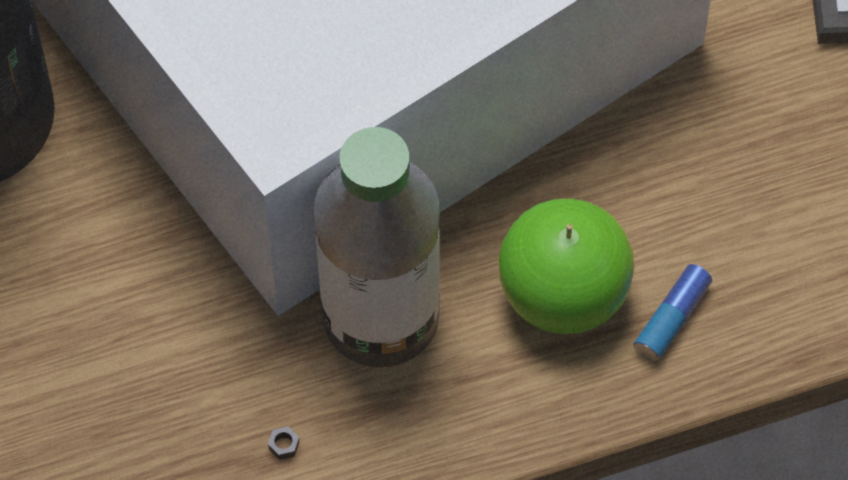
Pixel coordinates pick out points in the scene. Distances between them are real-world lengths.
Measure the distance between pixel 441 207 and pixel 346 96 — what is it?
0.079 m

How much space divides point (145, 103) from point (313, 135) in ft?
0.395

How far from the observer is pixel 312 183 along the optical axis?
4.226ft

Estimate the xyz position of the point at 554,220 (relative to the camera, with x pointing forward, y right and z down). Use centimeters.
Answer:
(133.2, 6.1, -0.9)

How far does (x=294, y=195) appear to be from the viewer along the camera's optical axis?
128.6 centimetres

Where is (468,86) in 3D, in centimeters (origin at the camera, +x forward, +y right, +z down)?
(131.2, 2.0, -7.0)

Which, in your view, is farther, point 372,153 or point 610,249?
point 610,249

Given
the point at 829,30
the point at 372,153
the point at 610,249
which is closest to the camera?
the point at 372,153

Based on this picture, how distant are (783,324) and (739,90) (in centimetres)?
13.1

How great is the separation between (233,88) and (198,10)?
5.0 centimetres

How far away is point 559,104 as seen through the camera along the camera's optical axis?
1390 mm

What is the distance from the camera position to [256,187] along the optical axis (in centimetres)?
127.2

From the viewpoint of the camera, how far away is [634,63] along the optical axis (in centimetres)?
140.9

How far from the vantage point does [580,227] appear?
132.9 cm

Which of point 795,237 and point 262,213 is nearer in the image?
point 262,213

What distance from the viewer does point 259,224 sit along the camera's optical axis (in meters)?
1.305

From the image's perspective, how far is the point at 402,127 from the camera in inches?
51.25
